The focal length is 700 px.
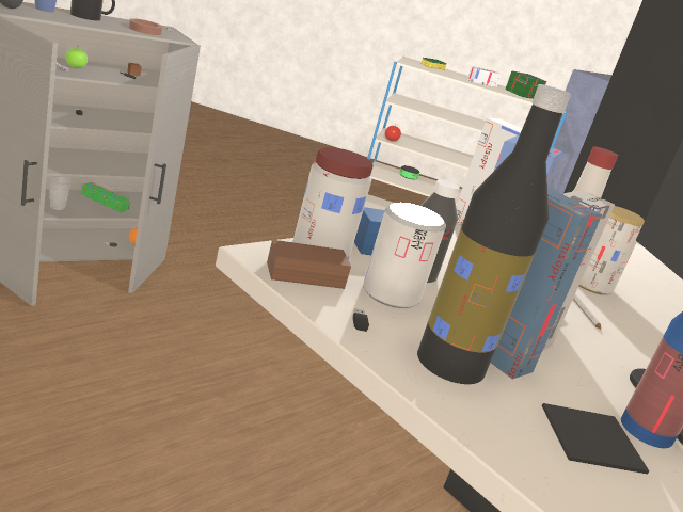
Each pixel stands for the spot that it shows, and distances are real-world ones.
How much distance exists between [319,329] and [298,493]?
101.3 cm

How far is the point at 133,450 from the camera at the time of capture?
5.333 feet

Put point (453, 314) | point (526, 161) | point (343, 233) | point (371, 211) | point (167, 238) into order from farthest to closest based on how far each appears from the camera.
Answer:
point (167, 238) > point (371, 211) > point (343, 233) > point (453, 314) > point (526, 161)

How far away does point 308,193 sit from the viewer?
33.76 inches

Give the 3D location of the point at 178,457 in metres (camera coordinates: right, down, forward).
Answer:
(-0.384, 0.475, 1.643)

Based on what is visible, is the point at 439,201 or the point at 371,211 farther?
the point at 371,211

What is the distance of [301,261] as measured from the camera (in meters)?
0.815

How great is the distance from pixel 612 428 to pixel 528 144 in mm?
303

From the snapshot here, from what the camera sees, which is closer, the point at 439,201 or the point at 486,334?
the point at 486,334

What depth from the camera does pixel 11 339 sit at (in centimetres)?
187.8

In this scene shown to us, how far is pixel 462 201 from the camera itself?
115.9cm

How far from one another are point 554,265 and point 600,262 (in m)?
0.361

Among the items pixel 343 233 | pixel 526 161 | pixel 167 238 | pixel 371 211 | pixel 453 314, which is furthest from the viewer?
pixel 167 238

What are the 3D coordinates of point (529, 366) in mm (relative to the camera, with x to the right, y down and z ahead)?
(206, 121, 762)

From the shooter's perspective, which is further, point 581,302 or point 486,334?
point 581,302

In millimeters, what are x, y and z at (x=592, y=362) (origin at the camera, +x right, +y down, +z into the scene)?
(302, 127, 837)

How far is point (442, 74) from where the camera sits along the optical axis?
2765 millimetres

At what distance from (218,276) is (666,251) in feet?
5.909

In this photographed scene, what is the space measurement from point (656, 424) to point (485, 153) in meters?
0.545

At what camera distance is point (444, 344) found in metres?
0.706

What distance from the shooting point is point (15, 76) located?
184.5cm

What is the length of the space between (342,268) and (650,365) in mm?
349

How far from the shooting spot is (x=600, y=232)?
0.779m
